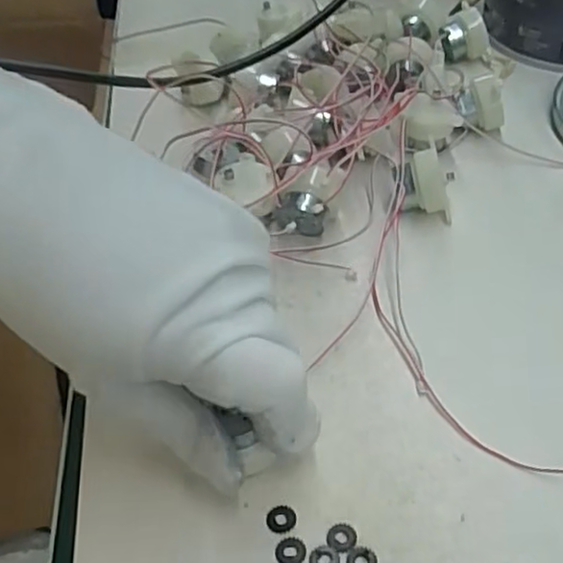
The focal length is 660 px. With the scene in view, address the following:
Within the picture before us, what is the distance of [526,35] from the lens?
1.450 feet

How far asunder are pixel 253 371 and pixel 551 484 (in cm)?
12.5

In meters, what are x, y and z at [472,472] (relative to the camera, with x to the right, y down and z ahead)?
(0.075, 0.074, 0.241)

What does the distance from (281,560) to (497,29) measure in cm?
39.6

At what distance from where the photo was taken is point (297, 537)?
231 millimetres

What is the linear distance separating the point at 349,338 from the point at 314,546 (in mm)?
95

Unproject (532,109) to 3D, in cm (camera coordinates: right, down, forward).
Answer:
(16.5, -11.1, 41.4)

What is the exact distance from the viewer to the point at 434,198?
0.342m

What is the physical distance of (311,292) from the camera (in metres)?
0.318

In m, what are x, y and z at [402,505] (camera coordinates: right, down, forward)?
(0.046, 0.084, 0.235)

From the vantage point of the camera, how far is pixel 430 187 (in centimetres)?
34.2

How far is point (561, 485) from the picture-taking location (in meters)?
0.233

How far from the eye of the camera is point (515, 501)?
0.231 meters

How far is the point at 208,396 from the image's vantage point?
8.11 inches

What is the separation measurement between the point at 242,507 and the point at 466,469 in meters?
0.086

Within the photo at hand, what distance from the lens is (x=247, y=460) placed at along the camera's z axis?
239 millimetres

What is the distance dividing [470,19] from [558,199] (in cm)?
16.2
